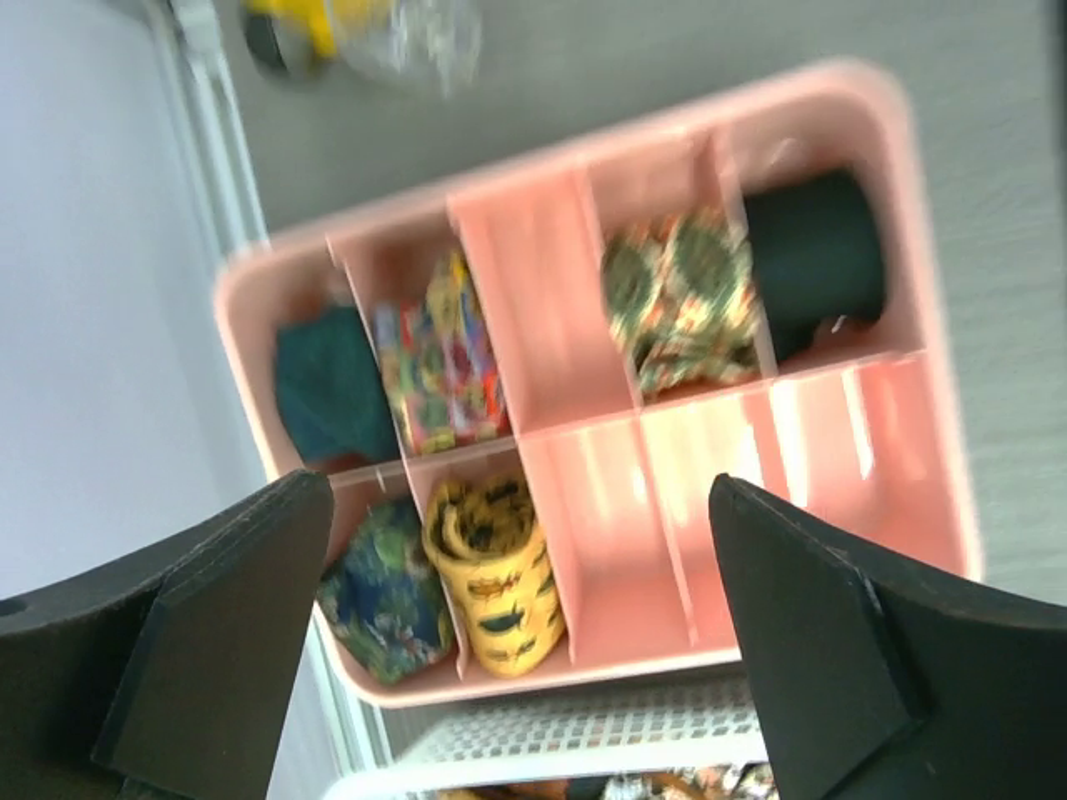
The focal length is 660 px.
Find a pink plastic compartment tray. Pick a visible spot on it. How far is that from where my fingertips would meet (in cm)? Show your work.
Where the fingertips would meet: at (520, 484), depth ≈ 14.9 cm
Pink plastic compartment tray: at (846, 432), depth ≈ 34.5 cm
Ahead = object depth - fingertip depth = 34.5 - 14.9 = 19.6 cm
Right of the fingertips ≈ 16.8 cm
Down from the fingertips ≈ -0.3 cm
Total distance = √(ahead² + right² + down²) = √(19.6² + 16.8² + (-0.3)²) = 25.8 cm
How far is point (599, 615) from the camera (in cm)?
34.4
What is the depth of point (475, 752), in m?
0.338
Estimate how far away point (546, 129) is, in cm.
35.3
